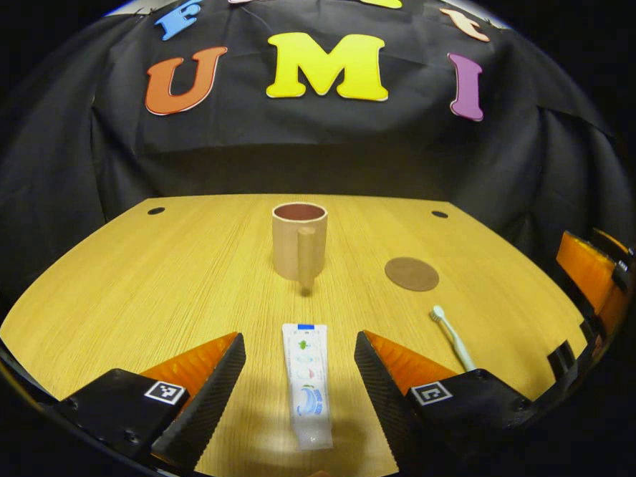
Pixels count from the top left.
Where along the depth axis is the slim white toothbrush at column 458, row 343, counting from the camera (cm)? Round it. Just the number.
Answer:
20
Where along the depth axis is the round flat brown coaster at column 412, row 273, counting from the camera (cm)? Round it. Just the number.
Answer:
35
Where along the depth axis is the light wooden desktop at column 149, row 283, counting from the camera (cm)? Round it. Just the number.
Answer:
27
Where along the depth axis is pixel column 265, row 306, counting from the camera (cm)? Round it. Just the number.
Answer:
27
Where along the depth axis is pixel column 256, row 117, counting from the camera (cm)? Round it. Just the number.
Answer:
53
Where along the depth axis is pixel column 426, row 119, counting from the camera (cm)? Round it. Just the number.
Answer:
54
